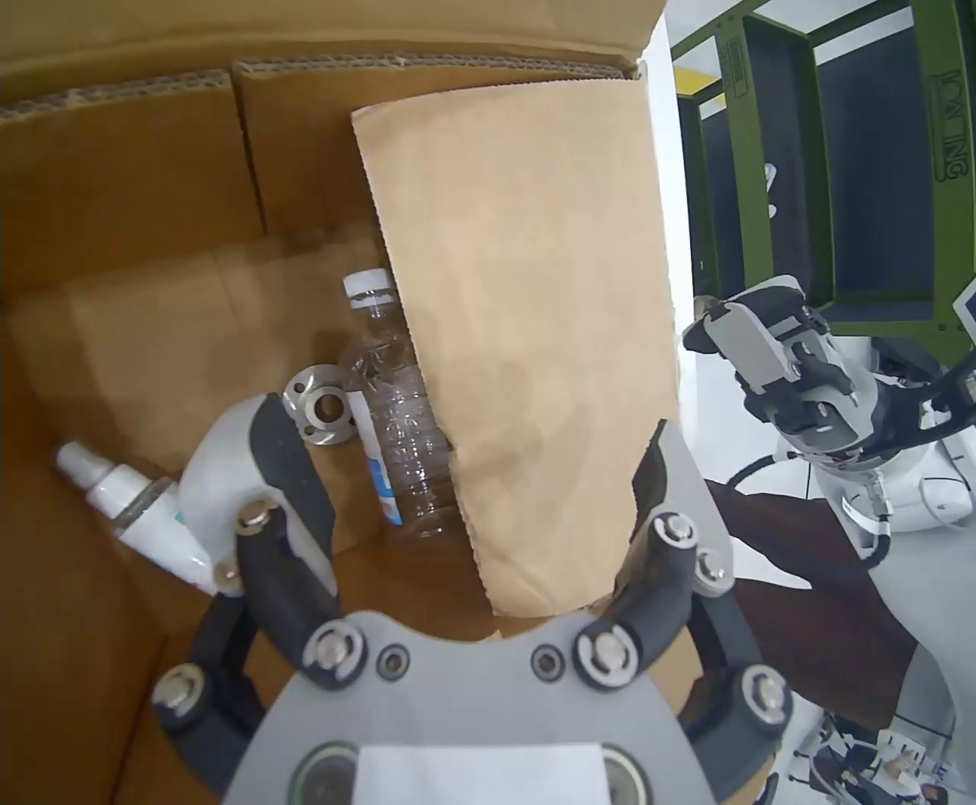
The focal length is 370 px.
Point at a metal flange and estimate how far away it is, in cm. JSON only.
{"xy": [320, 403], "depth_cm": 23.7}
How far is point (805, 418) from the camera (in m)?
0.20
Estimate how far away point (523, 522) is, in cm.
16.6
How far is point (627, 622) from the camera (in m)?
0.06
